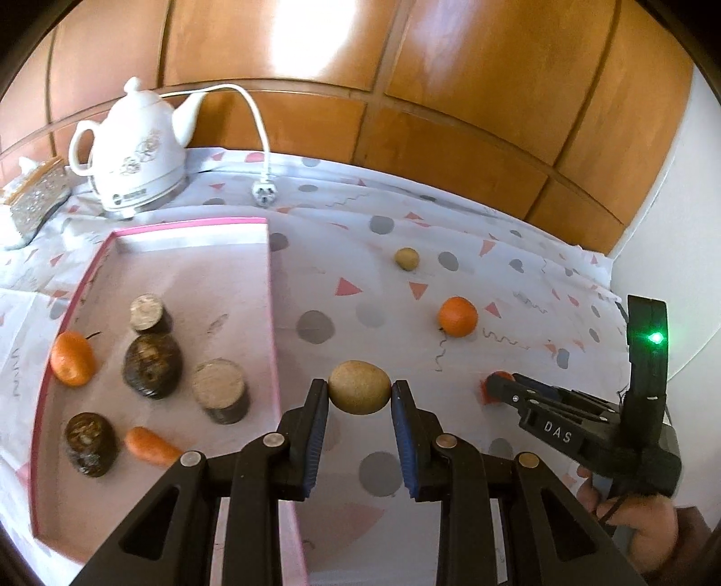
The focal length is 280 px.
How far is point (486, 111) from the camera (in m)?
0.340
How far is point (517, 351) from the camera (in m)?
0.266
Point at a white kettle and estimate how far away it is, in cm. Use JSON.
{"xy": [148, 171], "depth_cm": 24.5}
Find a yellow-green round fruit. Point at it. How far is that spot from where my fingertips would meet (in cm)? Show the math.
Where the fingertips would meet: at (357, 385), depth ≈ 13.1 cm
Yellow-green round fruit: at (359, 387), depth ≈ 10.9 cm
Ahead = object depth - fingertip depth = 10.9 - 13.1 = -2.2 cm
Right of the fingertips ≈ 0.1 cm
Down from the fingertips ≈ -0.5 cm
Straight-line distance = √(ahead² + right² + down²) = √((-2.2)² + 0.1² + (-0.5)²) = 2.3 cm
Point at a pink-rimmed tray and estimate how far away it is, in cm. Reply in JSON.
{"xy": [208, 269], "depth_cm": 23.1}
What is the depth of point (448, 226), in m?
0.407
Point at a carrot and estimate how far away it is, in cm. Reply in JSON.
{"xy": [143, 444], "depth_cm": 11.1}
